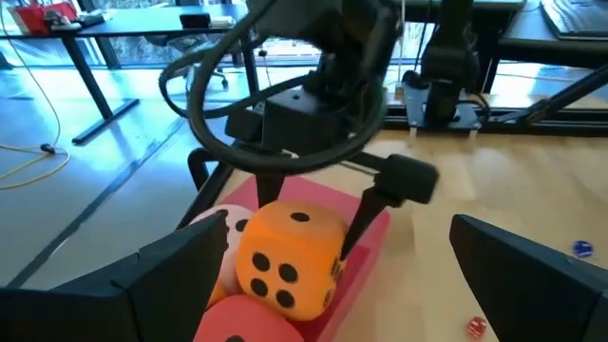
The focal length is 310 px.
Query: Sideways move to line up with the red die at column 239, row 319, please. Round it. Tell me briefly.
Result: Maybe 6 cm to the left.
Query: How far ahead along the tool axis is the red die at column 239, row 319 from the TCP? Round it. Tell me briefly.
Result: About 9 cm along the axis.
Query: In the wrist cam view, is the red die at column 239, row 319 up or down from where the gripper points, and by how much? Round it. Tell me briefly.
Result: Target offset 13 cm down.
